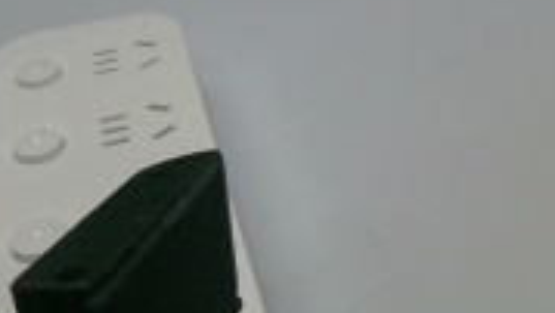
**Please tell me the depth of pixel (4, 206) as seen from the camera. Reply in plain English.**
Pixel (4, 206) sits 21.2 cm from the camera.

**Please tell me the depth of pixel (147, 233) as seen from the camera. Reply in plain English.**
Pixel (147, 233) sits 8.7 cm from the camera.

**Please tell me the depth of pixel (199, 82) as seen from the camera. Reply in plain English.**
Pixel (199, 82) sits 31.1 cm from the camera.

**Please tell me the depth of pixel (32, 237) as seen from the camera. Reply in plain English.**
Pixel (32, 237) sits 19.7 cm from the camera.

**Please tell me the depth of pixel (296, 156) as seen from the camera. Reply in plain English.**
Pixel (296, 156) sits 26.1 cm from the camera.

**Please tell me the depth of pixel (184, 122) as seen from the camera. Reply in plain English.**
Pixel (184, 122) sits 23.0 cm from the camera.

